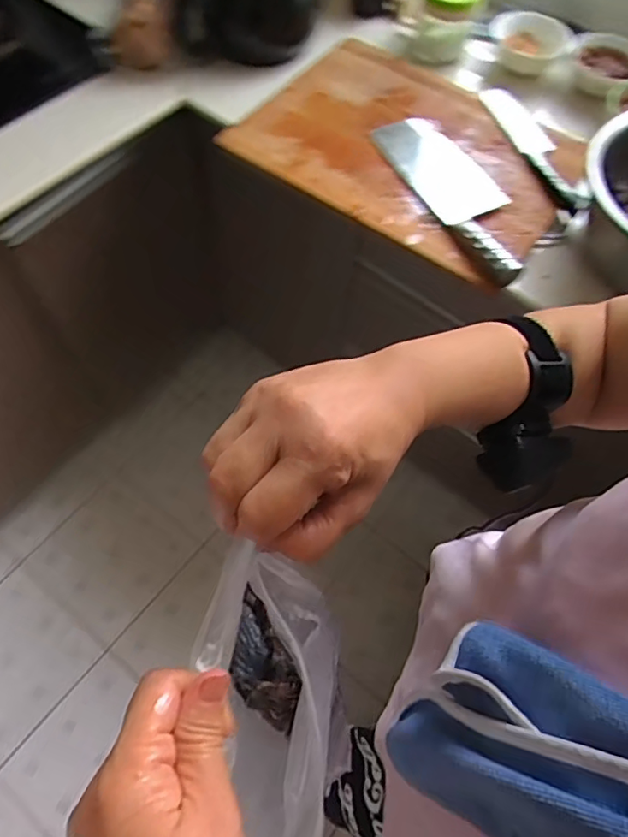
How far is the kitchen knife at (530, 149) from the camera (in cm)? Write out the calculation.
Opposite edges: (489, 89), (584, 210)
Physical size across the line of sight ≈ 21.0 cm
Size in the image = √((584 − 489)² + (210 − 89)²) = 154 px
Focal length ≈ 550 px
Distance from the camera = focal length × physical size / size in the image = 550 × 21.0 / 154 = 75.0 cm
